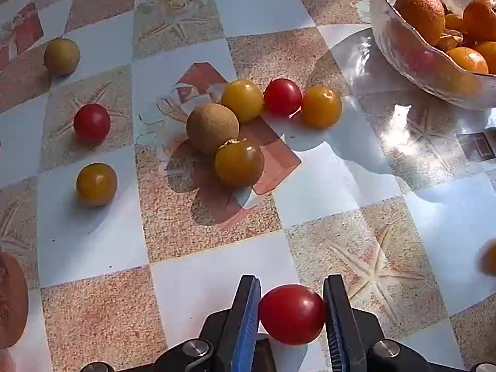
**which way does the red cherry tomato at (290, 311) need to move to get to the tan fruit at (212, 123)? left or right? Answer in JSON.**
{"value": "left"}

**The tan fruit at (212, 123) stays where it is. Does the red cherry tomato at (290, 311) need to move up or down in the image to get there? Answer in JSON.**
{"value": "up"}

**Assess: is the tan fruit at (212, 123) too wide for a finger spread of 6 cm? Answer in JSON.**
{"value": false}

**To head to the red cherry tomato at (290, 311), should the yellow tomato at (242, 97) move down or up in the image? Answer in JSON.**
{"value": "down"}

